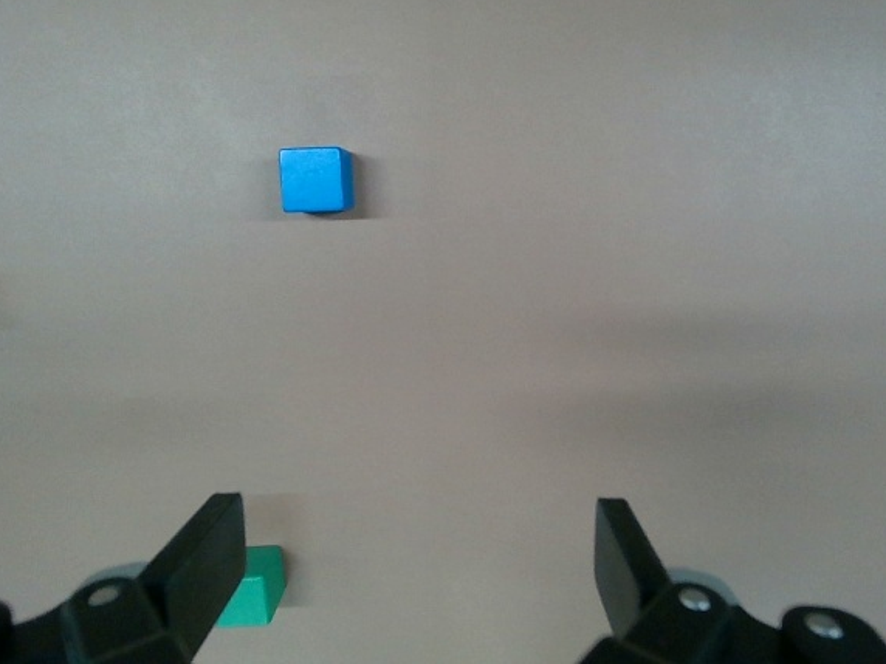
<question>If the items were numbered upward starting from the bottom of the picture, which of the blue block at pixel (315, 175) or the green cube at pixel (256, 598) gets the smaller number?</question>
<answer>the green cube</answer>
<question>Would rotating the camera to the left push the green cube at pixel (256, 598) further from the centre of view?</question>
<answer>no</answer>
